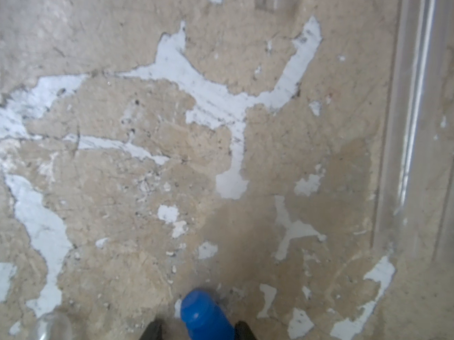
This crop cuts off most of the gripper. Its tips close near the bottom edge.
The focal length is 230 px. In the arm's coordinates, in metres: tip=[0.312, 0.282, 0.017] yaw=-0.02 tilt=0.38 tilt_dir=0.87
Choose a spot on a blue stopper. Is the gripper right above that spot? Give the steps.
Blue stopper: pixel (210, 329)
Going straight down, the gripper lands at: (198, 336)
Error right in the image ≈ 0.002 m
Error up in the image ≈ 0.009 m
Image right, in the arm's axes = (cos(yaw), sin(yaw)) = (cos(-0.02), sin(-0.02)) = (1.000, -0.020)
Image up, in the arm's axes = (-sin(yaw), cos(yaw)) = (0.020, 1.000)
Move = error right · image right + error up · image up = 0.002 · (1.000, -0.020) + 0.009 · (0.020, 1.000) = (0.002, 0.009) m
Target = tip + move = (0.312, 0.282) + (0.002, 0.009) = (0.314, 0.291) m
Distance to move = √(0.002² + 0.009²) = 0.009 m
Lined up (within 0.02 m)? 0.009 < 0.02, so yes
